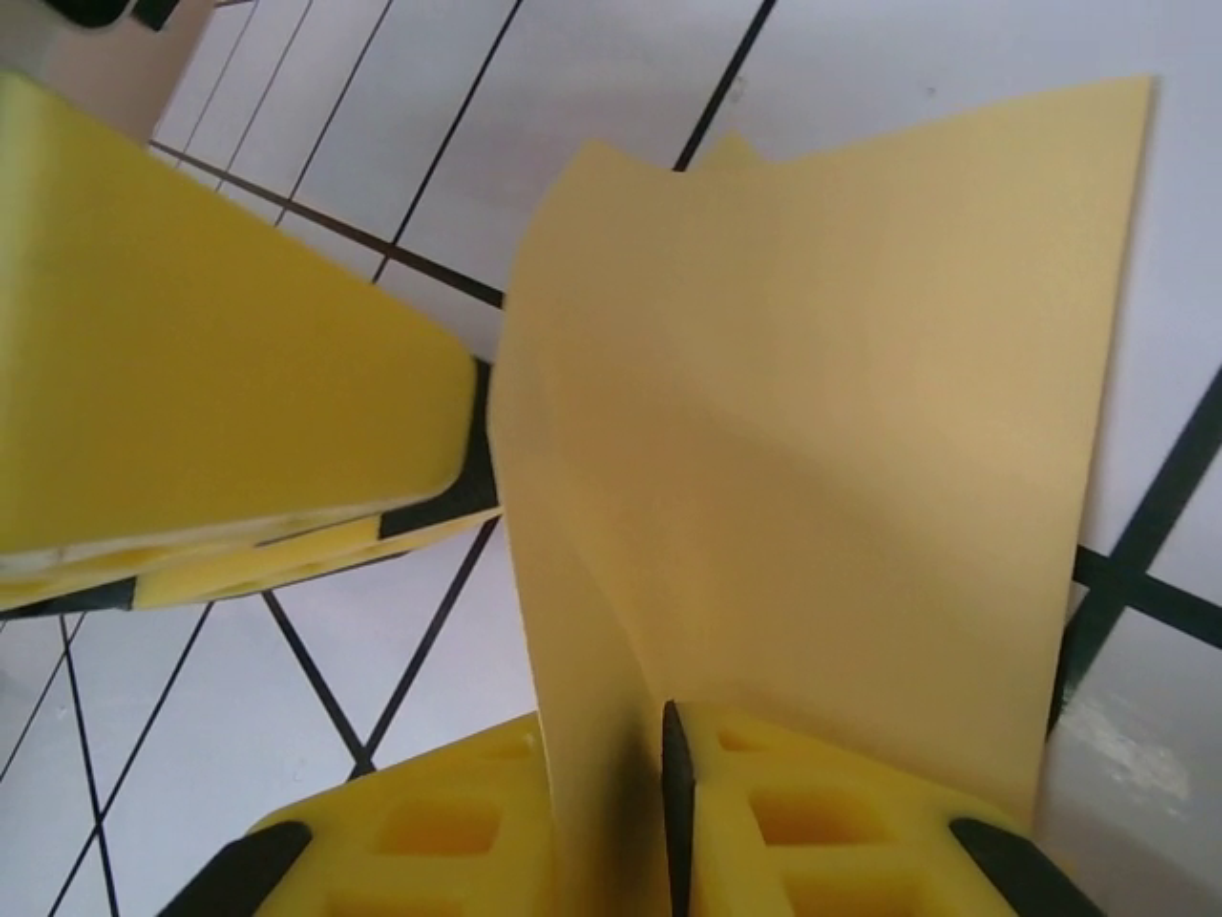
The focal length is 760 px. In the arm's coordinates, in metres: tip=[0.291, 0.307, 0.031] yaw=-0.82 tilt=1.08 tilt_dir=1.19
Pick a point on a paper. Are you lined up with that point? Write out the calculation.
Paper: pixel (821, 438)
Going straight down, the gripper lands at: (627, 745)
Gap right in the picture ≈ 0.025 m
Gap up in the picture ≈ 0.041 m
Picture right, in the arm's axes = (cos(yaw), sin(yaw)) = (cos(-0.82), sin(-0.82)) = (0.682, -0.731)
Picture up, in the arm's axes = (-sin(yaw), cos(yaw)) = (0.731, 0.682)
Move = gap right × picture right + gap up × picture up = 0.025 × (0.682, -0.731) + 0.041 × (0.731, 0.682) = (0.047, 0.010) m
Target = tip + move = (0.291, 0.307) + (0.047, 0.010) = (0.338, 0.317) m
Distance to move = √(0.047² + 0.010²) = 0.048 m
Lined up (within 0.02 m)? 0.048 ≥ 0.02, so no
